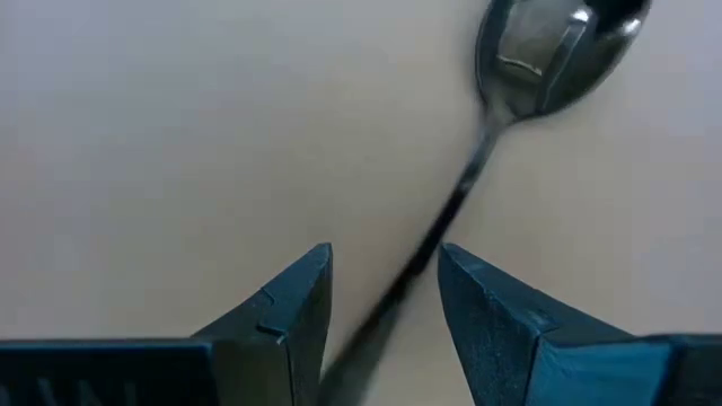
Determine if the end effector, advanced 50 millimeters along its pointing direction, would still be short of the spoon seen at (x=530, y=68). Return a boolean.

false

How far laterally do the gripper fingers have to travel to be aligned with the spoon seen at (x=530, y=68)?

45 millimeters to the right

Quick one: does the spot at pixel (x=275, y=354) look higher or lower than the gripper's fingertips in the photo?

lower

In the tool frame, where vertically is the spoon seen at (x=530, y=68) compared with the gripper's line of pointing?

56 millimeters up

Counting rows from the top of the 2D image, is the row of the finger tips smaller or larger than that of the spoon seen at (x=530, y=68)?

larger

